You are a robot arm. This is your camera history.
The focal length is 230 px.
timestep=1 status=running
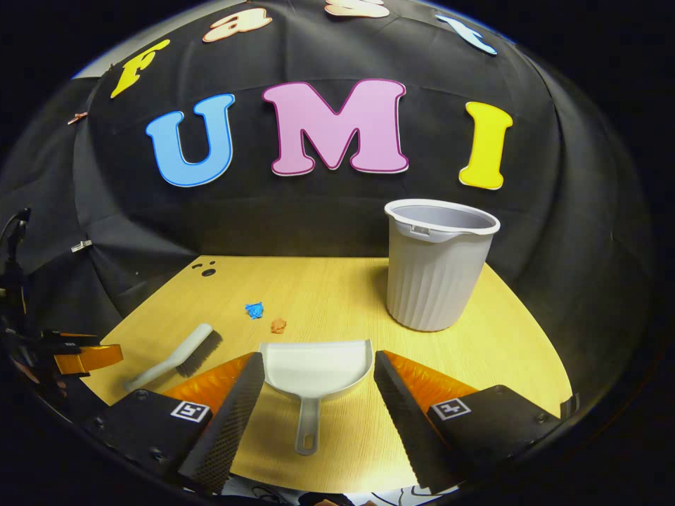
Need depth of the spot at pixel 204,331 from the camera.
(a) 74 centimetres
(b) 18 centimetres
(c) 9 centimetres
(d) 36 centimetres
(d)
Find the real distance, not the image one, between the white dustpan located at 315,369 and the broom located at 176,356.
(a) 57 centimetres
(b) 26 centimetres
(b)
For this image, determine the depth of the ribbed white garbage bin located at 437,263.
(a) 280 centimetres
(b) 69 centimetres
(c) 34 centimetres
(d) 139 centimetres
(c)
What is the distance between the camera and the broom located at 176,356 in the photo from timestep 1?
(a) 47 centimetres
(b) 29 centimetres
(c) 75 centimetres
(b)
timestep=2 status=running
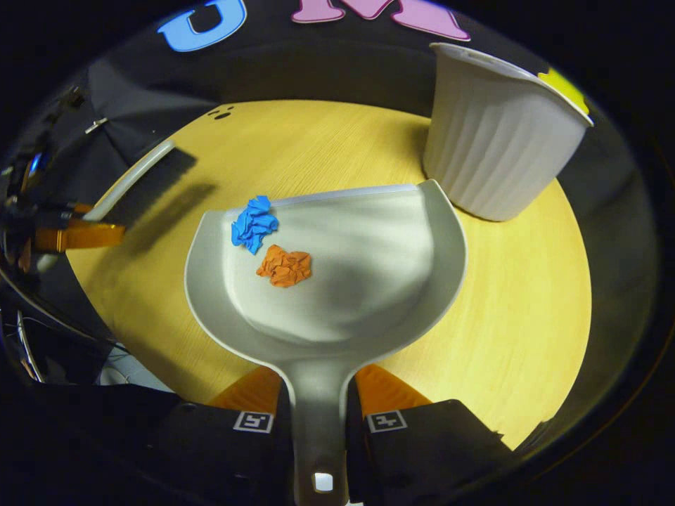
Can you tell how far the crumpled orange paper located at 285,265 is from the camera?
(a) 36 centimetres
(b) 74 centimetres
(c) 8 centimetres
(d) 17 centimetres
(d)
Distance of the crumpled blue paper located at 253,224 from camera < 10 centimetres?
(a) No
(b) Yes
(a)
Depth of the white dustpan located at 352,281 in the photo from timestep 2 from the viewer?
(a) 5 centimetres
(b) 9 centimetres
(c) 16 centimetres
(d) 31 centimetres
(c)
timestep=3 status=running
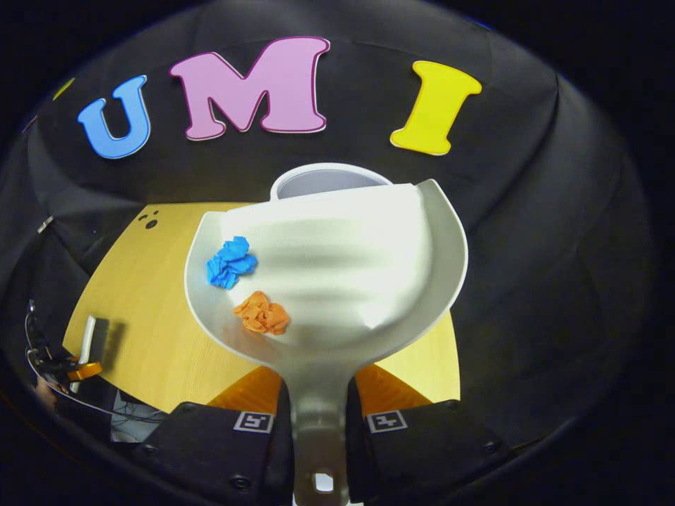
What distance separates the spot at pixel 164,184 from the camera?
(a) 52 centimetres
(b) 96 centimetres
(a)
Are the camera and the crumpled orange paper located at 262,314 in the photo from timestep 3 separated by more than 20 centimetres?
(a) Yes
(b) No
(b)
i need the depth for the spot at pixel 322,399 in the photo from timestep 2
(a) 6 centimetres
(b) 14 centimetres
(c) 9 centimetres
(c)
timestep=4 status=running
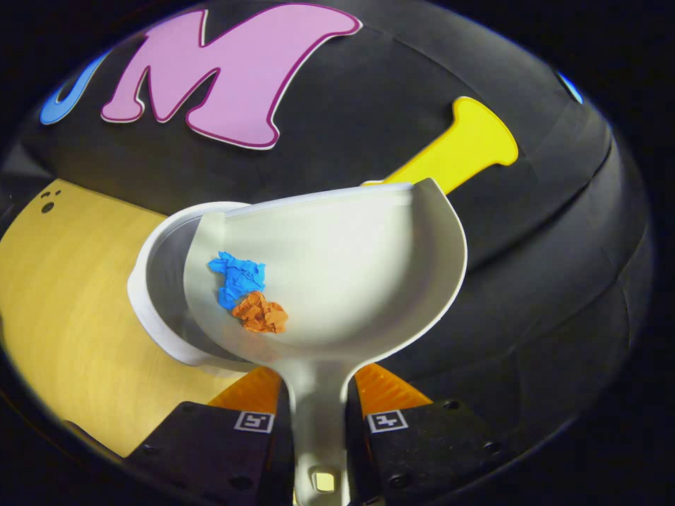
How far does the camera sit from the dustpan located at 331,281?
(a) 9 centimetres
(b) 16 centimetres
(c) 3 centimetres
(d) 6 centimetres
(b)
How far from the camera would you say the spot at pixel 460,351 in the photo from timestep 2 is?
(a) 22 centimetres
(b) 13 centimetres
(b)
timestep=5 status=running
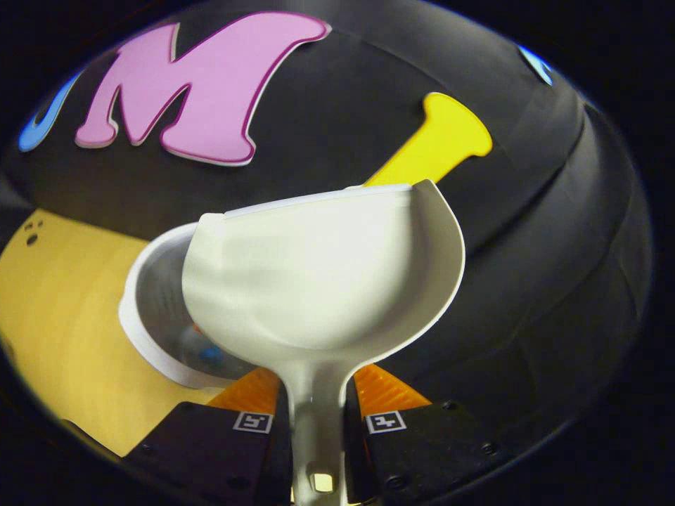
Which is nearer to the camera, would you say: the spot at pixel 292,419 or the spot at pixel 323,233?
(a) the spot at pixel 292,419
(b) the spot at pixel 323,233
(a)
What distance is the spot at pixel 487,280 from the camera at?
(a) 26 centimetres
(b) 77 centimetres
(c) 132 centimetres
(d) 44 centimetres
(d)
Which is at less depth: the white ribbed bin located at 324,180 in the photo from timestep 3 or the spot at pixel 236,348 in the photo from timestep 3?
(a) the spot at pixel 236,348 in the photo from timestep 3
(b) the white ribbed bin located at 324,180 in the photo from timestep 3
(a)
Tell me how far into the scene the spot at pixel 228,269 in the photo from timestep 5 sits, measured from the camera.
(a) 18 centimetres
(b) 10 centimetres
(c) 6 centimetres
(a)
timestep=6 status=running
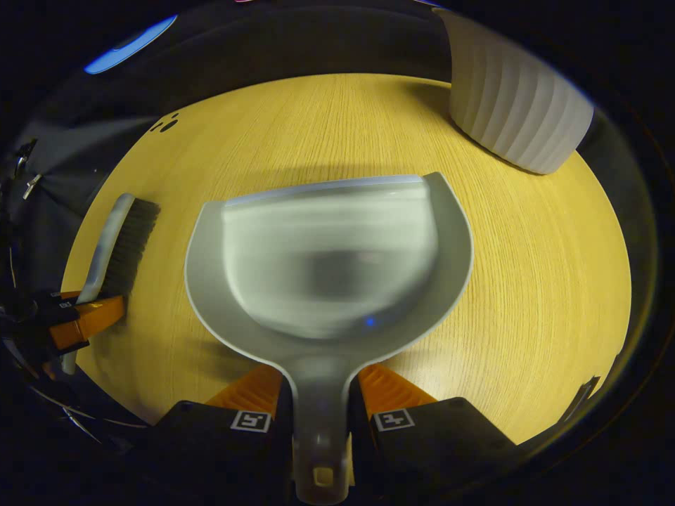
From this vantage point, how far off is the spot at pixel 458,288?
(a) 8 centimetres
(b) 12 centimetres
(b)
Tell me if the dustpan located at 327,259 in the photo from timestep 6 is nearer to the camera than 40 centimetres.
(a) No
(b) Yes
(b)
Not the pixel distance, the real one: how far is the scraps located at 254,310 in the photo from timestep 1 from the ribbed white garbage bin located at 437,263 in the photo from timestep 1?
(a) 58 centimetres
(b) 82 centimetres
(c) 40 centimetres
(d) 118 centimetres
(c)
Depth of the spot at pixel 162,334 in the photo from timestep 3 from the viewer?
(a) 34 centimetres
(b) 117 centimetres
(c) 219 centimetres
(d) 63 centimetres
(a)
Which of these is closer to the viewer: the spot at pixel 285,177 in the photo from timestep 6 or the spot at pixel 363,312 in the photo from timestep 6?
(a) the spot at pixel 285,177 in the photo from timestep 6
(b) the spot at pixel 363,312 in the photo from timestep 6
(b)
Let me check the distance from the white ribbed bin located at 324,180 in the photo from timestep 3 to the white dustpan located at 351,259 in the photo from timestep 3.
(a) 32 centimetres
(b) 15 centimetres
(a)
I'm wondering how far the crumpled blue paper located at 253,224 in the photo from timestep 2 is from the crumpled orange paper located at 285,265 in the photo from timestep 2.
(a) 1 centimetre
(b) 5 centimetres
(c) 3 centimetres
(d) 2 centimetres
(b)
